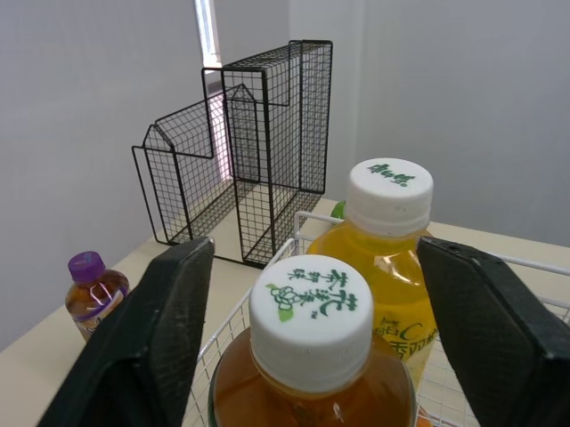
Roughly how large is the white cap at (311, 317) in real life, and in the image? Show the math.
Physical span ≈ 3.2 cm
Endpoints: (311, 255), (311, 392)
Span in pixels = 392 − 255 = 137 px
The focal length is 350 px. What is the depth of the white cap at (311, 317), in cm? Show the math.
Depth = focal length × physical span / span in pixels = 350 × 3.2 / 137 = 8.2 cm
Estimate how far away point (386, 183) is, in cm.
12.2
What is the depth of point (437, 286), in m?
0.092
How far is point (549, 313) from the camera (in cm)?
6.3
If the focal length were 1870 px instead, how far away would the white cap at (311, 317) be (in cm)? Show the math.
Depth = focal length × physical span / span in pixels = 1870 × 3.2 / 137 = 43.7 cm
